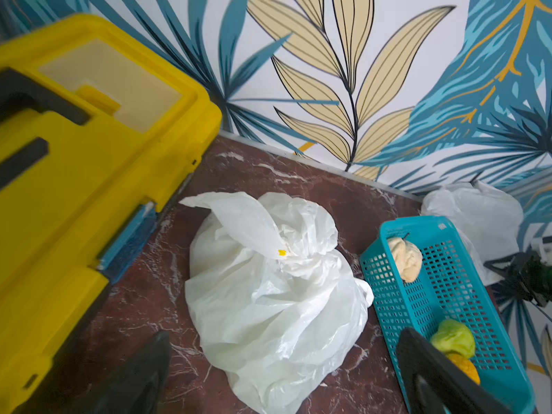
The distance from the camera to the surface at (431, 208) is sixty-four centimetres.
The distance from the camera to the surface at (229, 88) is forty-three centimetres.
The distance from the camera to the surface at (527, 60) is thirty-nine centimetres.
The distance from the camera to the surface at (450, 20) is thirty-four centimetres.
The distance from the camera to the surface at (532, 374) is sixty-one centimetres.
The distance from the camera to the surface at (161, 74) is twenty-six centimetres.
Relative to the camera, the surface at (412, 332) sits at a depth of nine centimetres.
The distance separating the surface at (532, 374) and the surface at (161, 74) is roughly one hundred six centimetres.
